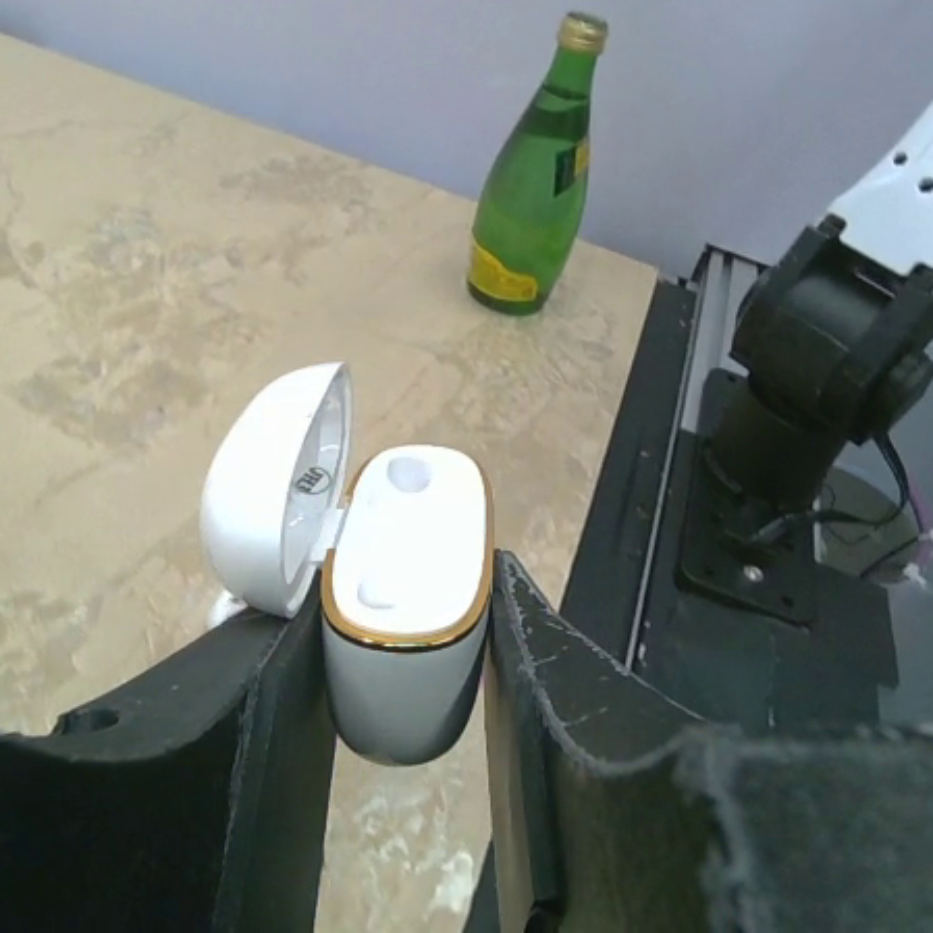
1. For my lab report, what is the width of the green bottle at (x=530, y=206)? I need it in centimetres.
5.6 cm
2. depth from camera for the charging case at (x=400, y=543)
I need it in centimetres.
11.7 cm
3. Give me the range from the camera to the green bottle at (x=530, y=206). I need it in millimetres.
506 mm
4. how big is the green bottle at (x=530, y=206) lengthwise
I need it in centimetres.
18.4 cm
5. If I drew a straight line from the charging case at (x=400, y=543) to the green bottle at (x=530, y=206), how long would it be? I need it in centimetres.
42.5 cm
